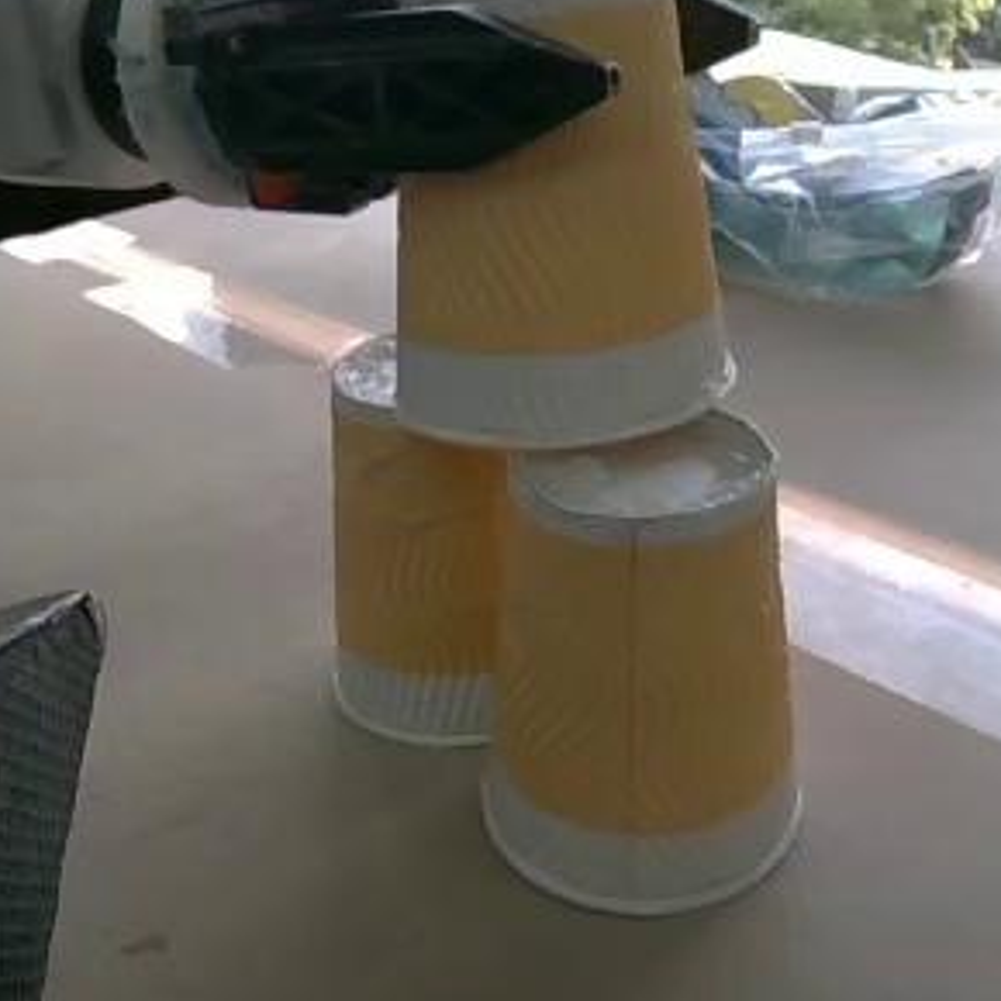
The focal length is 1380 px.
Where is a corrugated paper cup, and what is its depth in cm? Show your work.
Position in the image: (643, 799)
Edge pixels: (616, 446), (650, 911)
Span in the image = √((650 − 616)² + (911 − 446)²) = 466 px
Physical span ≈ 9.3 cm
Distance = focal length × physical span ÷ span in the image = 1380 × 9.3 ÷ 466 = 27.5 cm
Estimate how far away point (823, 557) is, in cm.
38.6
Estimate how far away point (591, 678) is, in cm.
26.5
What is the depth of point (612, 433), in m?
0.265
